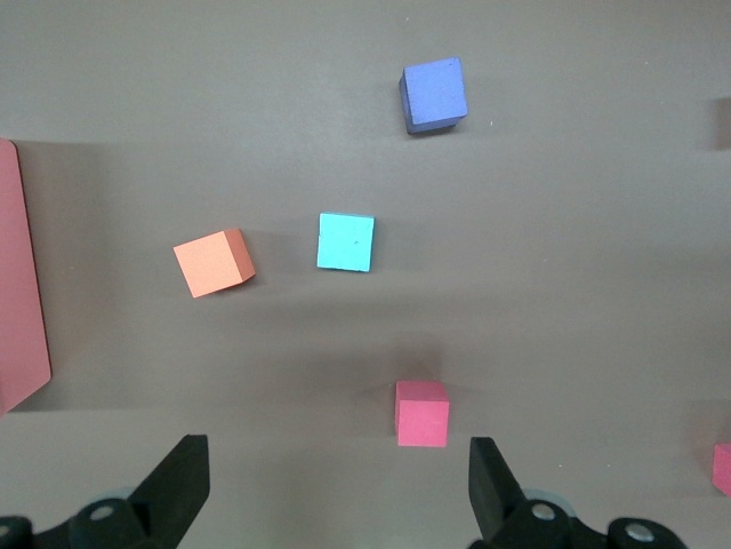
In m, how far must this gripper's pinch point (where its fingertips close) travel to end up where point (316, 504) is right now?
0.51

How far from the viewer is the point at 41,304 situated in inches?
21.71

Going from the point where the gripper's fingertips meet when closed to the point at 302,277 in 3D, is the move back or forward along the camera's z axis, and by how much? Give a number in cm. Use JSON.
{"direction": "forward", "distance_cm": 38.6}

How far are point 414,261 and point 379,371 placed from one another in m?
0.15

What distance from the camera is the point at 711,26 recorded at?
0.51 m

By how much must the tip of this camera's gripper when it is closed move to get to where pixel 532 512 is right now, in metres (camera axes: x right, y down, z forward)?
(0.049, -0.007, -0.060)

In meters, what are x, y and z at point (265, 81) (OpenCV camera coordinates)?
(-0.120, -0.228, 0.509)

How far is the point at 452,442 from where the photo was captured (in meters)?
0.59

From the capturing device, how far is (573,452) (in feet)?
1.96

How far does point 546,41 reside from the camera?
505mm

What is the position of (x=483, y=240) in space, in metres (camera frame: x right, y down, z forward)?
(0.141, -0.048, 0.545)

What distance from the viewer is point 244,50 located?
1.649 ft

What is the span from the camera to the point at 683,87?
0.52 m

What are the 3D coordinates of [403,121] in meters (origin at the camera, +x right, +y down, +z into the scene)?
(0.041, -0.185, 0.519)

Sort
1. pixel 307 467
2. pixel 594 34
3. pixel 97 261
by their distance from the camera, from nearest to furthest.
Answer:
pixel 594 34
pixel 97 261
pixel 307 467

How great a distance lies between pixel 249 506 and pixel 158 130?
0.50m

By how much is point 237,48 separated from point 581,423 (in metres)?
0.64

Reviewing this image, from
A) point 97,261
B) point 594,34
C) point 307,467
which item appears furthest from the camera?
point 307,467

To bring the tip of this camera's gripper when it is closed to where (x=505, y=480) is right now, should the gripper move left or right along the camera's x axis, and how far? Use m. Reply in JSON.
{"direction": "right", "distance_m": 0.047}

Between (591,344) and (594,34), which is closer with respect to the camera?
(594,34)

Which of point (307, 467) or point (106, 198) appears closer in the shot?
point (106, 198)

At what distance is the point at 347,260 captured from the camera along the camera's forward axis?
485 millimetres

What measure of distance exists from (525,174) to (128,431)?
0.61 meters

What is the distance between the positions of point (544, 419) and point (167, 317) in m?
0.51

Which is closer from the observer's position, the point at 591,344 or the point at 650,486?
the point at 591,344

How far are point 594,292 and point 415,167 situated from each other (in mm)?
277

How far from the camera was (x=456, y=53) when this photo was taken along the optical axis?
19.94 inches
